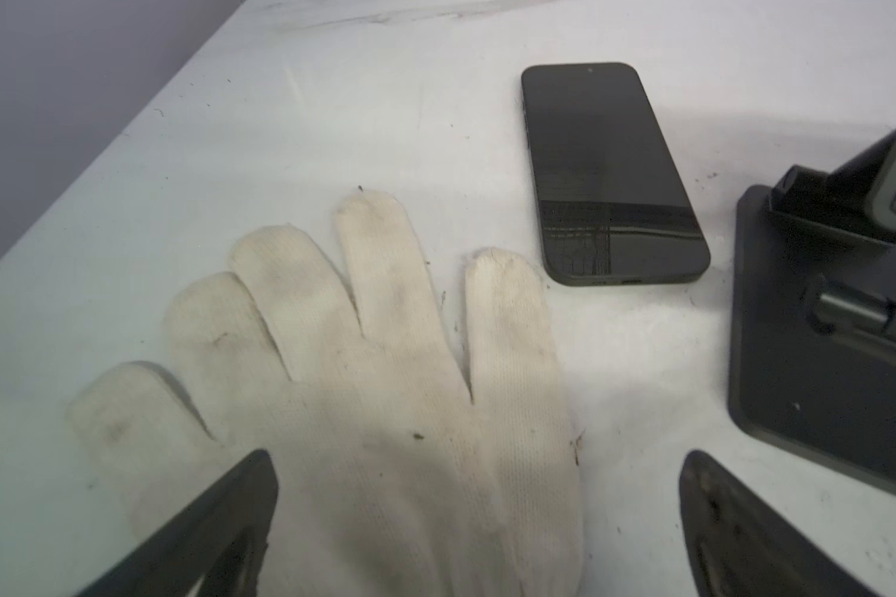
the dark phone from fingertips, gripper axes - Right by 6.6 centimeters, then up by 2.6 centimeters, then forward by 13.8 centimeters
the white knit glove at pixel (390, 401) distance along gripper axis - 3.6 centimeters
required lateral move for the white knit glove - Left
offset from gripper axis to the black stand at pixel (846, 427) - Right by 12.0 centimeters, then down by 2.1 centimeters
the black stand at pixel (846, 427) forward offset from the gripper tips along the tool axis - 3.0 centimeters
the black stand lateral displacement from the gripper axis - Right by 12.0 centimeters
